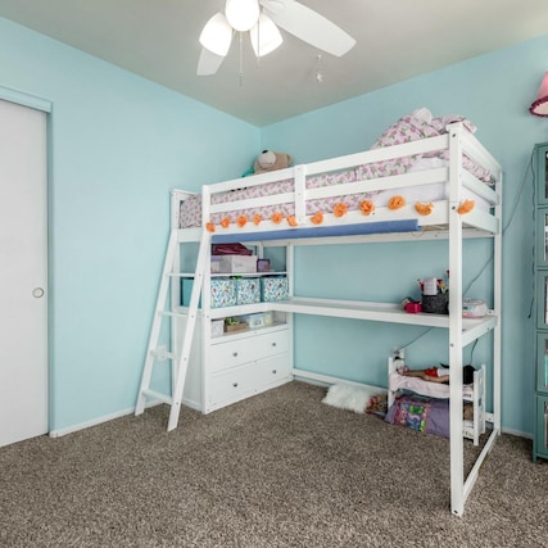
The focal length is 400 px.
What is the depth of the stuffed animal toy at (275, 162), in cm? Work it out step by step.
Edges: (252, 167), (292, 160)
Real size ≈ 35.4 cm
Apparent size = √((292 − 252)² + (167 − 160)²) = 41 px
Distance = focal length × real size / apparent size = 400 × 35.4 / 41 = 345.4 cm
